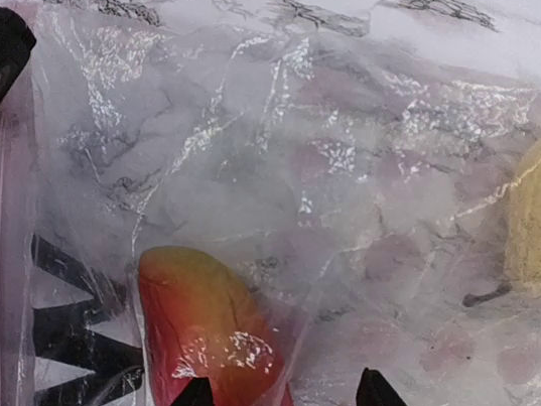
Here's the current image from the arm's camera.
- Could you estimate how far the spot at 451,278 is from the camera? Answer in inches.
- 5.5in
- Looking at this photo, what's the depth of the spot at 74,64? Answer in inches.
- 7.9in
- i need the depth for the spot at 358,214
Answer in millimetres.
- 151mm
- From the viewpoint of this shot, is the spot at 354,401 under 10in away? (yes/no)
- yes
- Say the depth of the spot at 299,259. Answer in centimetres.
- 15.2cm
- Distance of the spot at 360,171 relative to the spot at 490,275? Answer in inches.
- 3.1in
